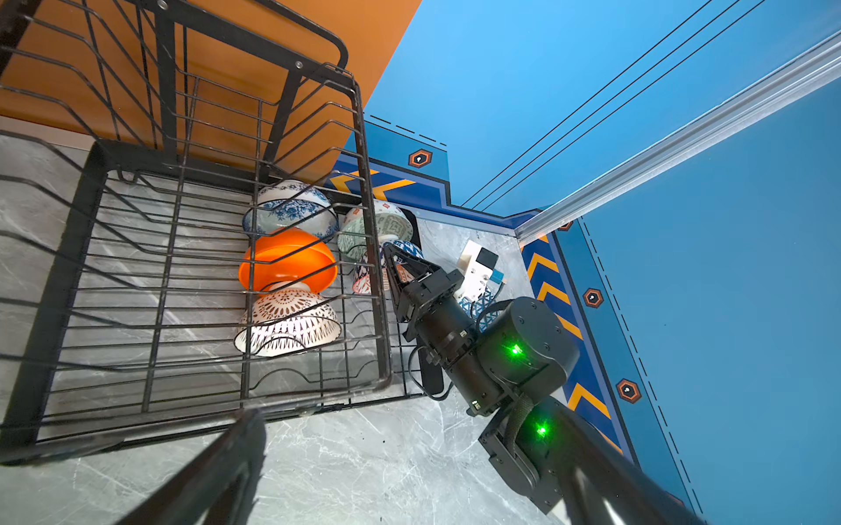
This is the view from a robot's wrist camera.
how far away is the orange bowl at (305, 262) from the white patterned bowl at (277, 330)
96 mm
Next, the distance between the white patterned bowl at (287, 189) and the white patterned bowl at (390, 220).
145 mm
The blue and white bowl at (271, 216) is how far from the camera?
380 mm
